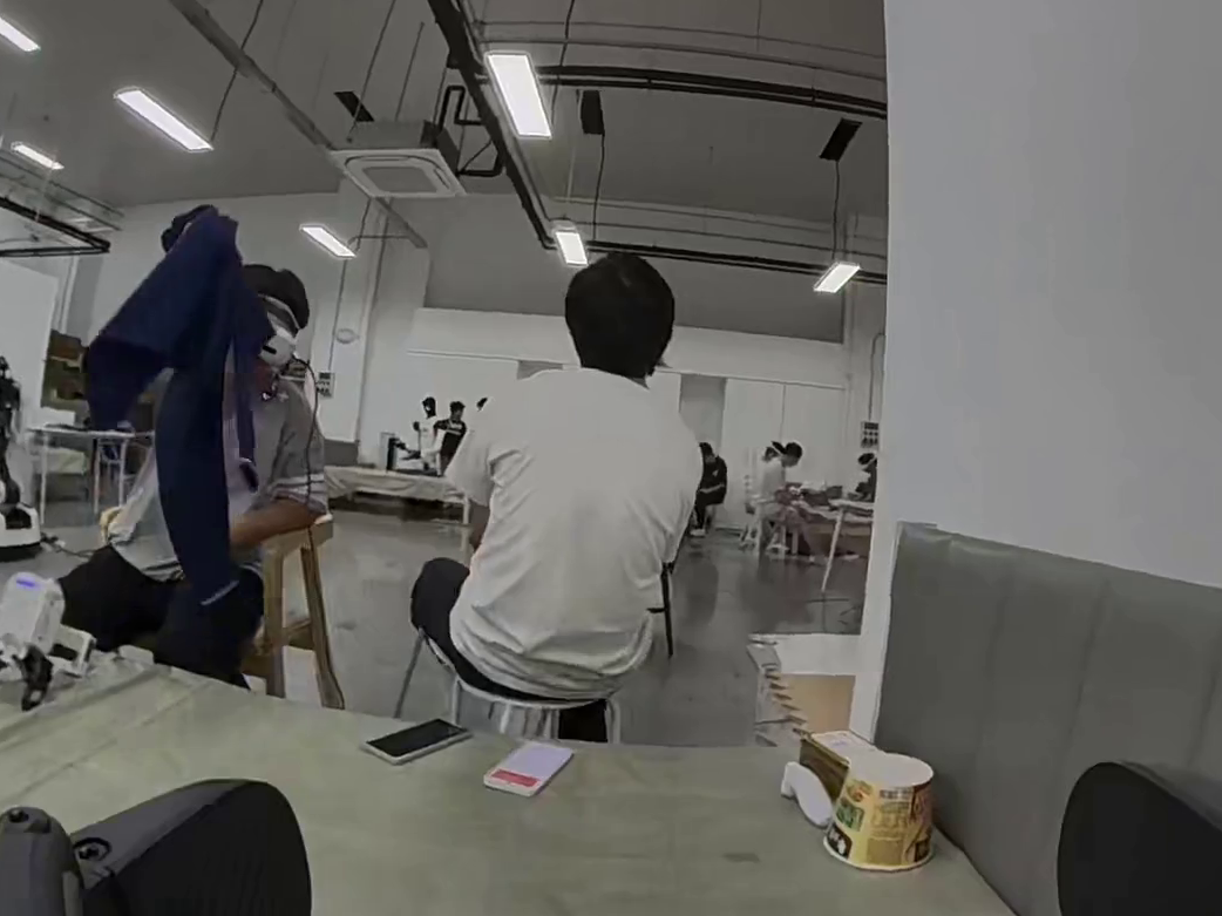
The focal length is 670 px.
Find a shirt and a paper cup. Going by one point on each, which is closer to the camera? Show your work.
Shirt: pixel (582, 469), depth ≈ 114.8 cm
Paper cup: pixel (880, 826), depth ≈ 65.1 cm
Depths: 65.1 < 114.8
Closer: paper cup
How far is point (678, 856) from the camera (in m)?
0.67
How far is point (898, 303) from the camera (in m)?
1.41
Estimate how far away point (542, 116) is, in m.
4.53
